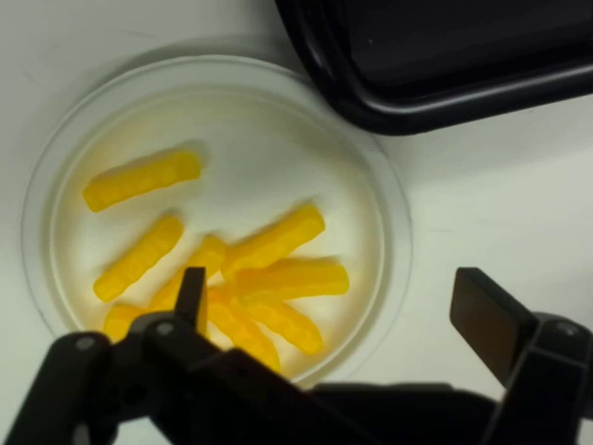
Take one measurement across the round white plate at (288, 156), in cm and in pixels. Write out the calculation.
Actual size ≈ 17.3 cm
Edge pixels: (34, 173), (411, 248)
Size in pixels = √((411 - 34)² + (248 - 173)²) = 384 px
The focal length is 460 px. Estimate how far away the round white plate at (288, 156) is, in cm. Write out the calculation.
Depth = focal length · actual size / size in pixels = 460 · 17.3 / 384 = 20.7 cm
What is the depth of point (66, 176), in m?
0.204
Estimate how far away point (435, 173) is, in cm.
20.6
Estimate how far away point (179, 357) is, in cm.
10.4
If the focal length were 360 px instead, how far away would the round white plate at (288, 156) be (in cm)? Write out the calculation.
Depth = focal length · actual size / size in pixels = 360 · 17.3 / 384 = 16.2 cm
